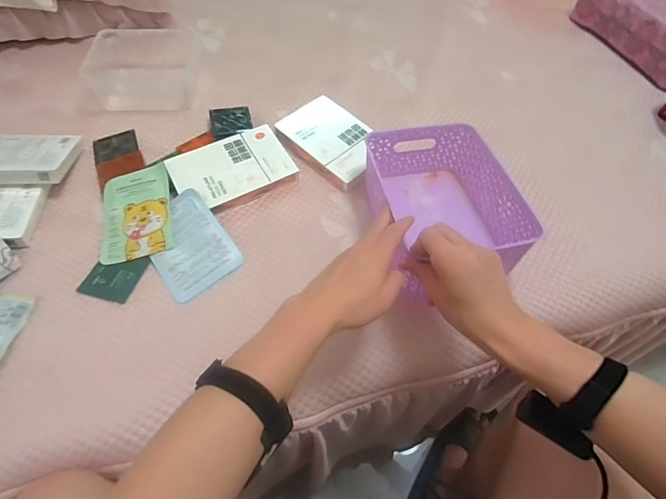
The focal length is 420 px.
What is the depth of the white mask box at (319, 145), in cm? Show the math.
Edges: (288, 114), (362, 175)
Real span: about 17.3 cm
Span in pixels = sqrt((362 - 288)^2 + (175 - 114)^2) = 96 px
Depth = focal length * real span / span in pixels = 420 * 17.3 / 96 = 75.7 cm
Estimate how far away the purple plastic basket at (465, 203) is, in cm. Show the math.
Edges: (371, 209), (532, 210)
Real span: about 24.3 cm
Span in pixels = sqrt((532 - 371)^2 + (210 - 209)^2) = 161 px
Depth = focal length * real span / span in pixels = 420 * 24.3 / 161 = 63.4 cm
